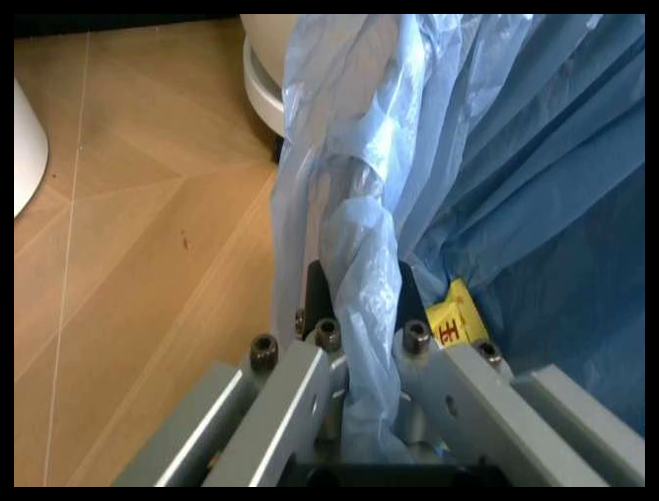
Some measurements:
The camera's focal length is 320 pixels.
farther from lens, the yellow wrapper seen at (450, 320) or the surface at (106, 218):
The surface at (106, 218)
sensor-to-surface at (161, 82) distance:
76.3 cm
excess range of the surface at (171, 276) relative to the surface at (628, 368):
35.5 cm
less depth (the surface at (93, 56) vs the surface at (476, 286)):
The surface at (476, 286)
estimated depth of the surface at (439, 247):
27.6 cm
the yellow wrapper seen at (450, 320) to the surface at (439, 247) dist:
4.8 cm
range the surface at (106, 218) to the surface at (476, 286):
62.2 cm
